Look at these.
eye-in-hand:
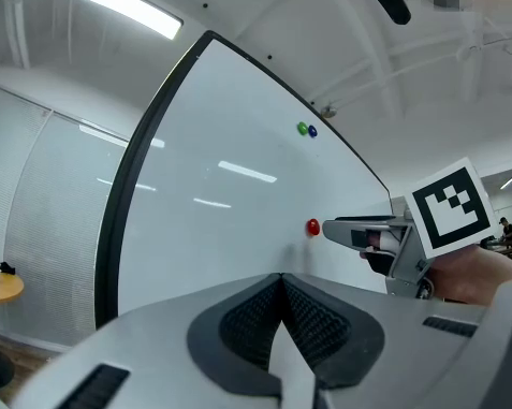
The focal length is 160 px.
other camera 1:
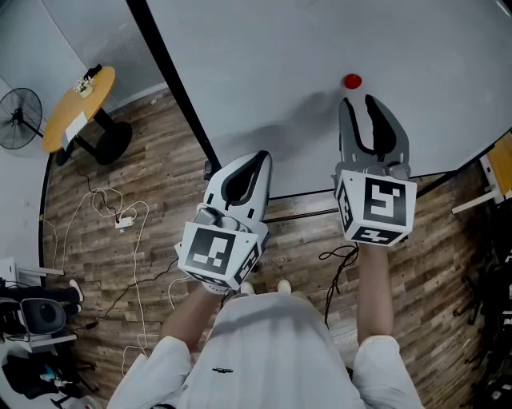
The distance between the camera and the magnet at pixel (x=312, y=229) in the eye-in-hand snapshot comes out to 0.26 meters.
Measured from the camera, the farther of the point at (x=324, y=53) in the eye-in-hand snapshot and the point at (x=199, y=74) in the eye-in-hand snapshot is the point at (x=324, y=53) in the eye-in-hand snapshot.
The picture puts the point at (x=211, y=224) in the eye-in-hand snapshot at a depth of 0.17 meters.
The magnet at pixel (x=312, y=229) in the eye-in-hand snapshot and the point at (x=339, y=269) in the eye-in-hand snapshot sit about 0.13 meters from each other.
